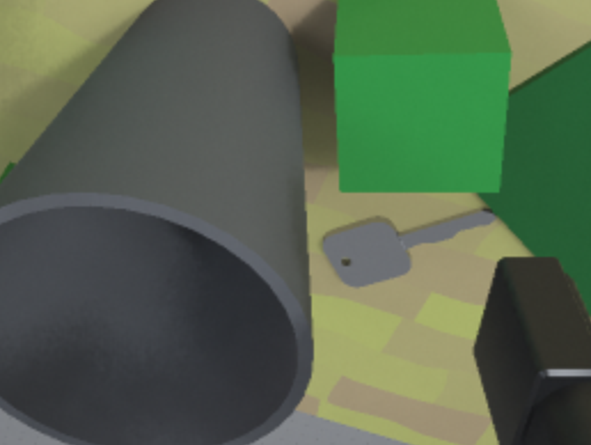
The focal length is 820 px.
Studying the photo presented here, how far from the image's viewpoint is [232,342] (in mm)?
202

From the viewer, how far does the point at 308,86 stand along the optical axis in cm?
25.3

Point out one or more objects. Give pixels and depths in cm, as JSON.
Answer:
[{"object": "key", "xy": [388, 246], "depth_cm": 28.9}, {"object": "cup", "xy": [145, 290], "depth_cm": 21.8}, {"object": "cube", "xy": [420, 88], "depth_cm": 20.2}]

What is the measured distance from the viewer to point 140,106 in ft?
0.550

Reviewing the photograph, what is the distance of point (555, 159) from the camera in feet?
0.853

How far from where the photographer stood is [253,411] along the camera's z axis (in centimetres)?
18.3

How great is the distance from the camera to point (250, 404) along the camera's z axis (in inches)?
7.28
